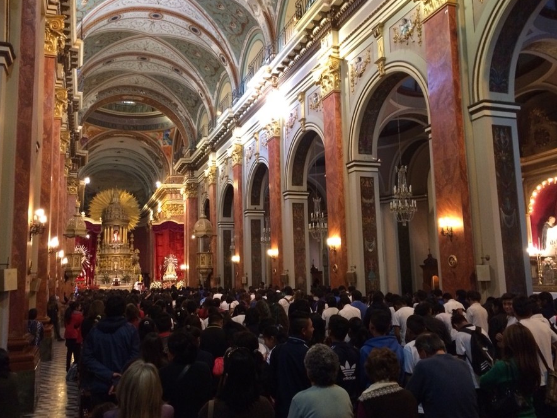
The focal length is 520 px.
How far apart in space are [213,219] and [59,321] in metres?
10.6

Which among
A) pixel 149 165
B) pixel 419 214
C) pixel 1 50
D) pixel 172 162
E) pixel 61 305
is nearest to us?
pixel 1 50

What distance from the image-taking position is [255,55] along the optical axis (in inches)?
726

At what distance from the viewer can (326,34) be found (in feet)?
41.4

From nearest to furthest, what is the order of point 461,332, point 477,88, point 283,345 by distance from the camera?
point 283,345
point 461,332
point 477,88

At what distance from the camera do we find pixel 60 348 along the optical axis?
475 inches

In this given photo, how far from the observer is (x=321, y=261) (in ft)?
78.4

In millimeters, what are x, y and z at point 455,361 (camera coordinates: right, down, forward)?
(1011, 870, 2967)

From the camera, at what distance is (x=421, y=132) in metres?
17.4

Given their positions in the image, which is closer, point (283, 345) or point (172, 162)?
point (283, 345)

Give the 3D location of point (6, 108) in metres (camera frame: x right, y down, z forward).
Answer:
(-3.05, -1.12, 5.79)

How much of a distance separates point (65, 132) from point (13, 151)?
405 inches

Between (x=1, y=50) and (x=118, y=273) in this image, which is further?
(x=118, y=273)

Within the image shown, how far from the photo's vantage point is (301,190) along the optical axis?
50.2 ft

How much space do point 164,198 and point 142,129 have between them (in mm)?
4759

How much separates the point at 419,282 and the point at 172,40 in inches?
550

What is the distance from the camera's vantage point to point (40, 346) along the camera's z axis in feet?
30.6

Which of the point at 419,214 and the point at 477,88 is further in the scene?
the point at 419,214

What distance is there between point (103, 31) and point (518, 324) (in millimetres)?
20146

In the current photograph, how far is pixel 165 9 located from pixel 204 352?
1773 cm

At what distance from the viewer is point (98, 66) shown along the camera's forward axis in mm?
22889

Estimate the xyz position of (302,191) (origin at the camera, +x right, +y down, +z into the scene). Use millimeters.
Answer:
(715, -502, 15316)

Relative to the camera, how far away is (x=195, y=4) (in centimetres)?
1851
